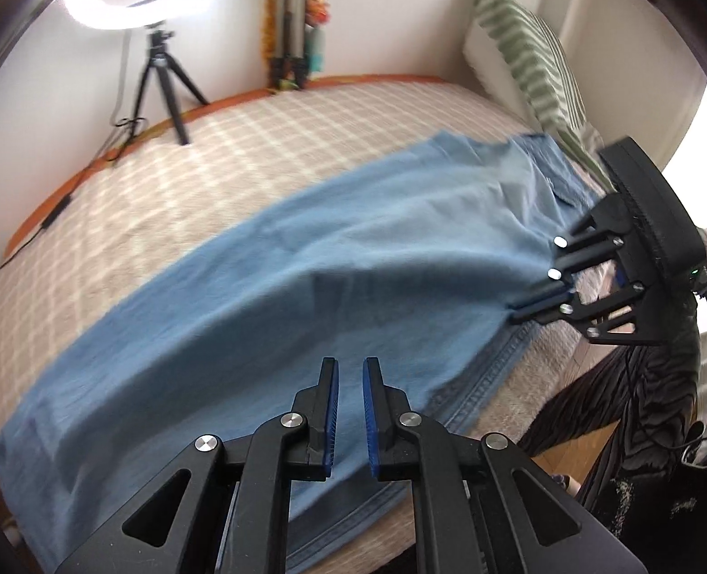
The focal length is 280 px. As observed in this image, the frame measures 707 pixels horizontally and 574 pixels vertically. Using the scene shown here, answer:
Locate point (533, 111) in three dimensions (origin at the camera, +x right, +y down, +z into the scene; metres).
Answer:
(0.486, -0.480, 0.521)

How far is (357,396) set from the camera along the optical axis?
153 millimetres

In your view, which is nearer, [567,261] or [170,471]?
[170,471]

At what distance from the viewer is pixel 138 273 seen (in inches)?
7.35

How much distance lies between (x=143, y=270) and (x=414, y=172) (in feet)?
0.934

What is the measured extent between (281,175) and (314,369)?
0.660 ft

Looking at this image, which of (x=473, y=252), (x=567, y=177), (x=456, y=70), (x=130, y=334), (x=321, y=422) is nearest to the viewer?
(x=321, y=422)

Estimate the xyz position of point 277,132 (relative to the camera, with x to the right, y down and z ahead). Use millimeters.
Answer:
(-99, -206, 319)

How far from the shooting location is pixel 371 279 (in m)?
0.186

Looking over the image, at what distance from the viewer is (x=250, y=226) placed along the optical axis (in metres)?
0.213

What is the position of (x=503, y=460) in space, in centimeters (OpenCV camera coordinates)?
(3.9, 4.4, 5.4)

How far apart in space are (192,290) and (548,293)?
0.259 metres

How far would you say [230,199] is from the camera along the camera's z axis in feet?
0.788

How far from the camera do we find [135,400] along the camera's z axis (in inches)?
4.93

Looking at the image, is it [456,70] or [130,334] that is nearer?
[130,334]

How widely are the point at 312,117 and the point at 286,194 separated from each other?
19.4 cm

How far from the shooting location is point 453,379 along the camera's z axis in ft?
0.549

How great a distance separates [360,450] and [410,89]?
2.185 feet

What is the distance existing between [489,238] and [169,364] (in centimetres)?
27.6

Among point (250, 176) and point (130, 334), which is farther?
point (250, 176)

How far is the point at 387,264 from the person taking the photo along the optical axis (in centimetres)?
18.9

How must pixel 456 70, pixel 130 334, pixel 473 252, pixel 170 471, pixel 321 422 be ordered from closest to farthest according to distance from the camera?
pixel 170 471, pixel 321 422, pixel 130 334, pixel 473 252, pixel 456 70

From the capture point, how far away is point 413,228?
227mm
